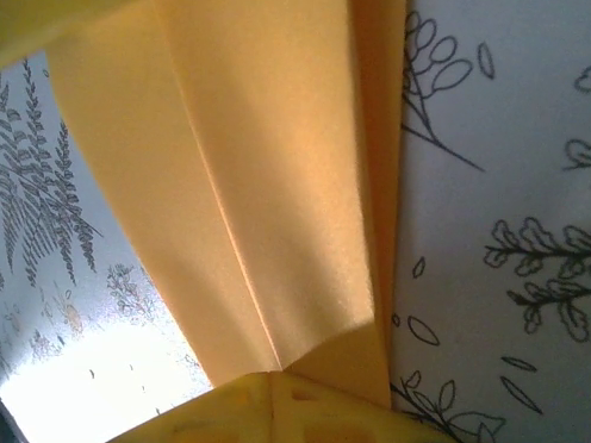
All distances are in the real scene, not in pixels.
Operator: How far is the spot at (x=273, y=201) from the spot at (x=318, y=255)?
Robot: 1.1 centimeters.
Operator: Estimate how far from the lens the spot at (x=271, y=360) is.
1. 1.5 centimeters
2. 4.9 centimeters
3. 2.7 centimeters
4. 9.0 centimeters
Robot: 4
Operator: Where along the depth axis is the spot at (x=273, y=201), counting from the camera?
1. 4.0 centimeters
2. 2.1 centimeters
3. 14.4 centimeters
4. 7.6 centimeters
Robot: 4
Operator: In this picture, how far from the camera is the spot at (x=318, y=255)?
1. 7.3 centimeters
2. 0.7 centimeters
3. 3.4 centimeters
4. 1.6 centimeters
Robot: 1
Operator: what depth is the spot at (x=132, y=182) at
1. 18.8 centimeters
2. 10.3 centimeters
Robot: 2
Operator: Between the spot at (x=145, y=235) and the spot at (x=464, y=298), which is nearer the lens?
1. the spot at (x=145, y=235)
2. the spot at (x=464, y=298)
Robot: 2
